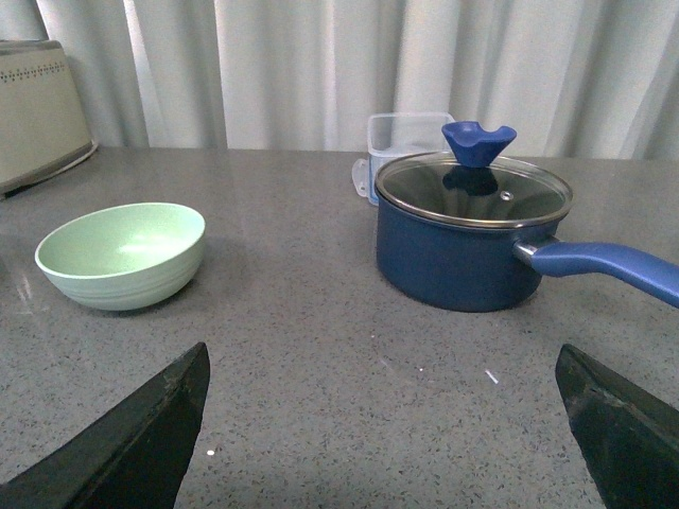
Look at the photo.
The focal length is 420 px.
Of point [619, 226] and point [605, 260], the one with the larger depth is point [619, 226].
Looking through the camera, point [482, 397] is about 29 cm away.
Point [605, 118] lies at roughly 73 cm from the camera.
